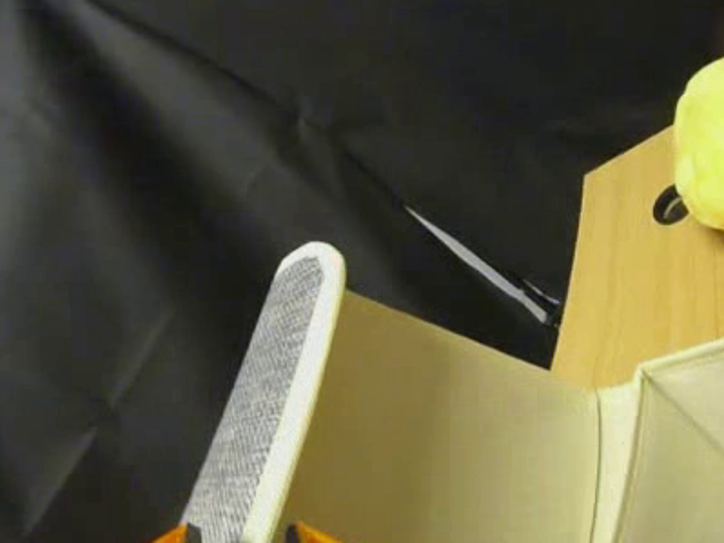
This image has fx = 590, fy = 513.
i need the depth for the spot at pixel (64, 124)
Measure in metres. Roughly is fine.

0.86 m

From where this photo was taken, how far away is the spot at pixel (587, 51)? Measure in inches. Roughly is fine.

29 in

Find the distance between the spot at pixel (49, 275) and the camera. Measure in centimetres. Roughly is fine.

77 cm

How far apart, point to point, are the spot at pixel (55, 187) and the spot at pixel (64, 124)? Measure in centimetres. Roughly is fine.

14 cm

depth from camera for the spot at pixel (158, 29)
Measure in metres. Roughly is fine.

1.01 m

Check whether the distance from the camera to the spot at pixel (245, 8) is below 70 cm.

no

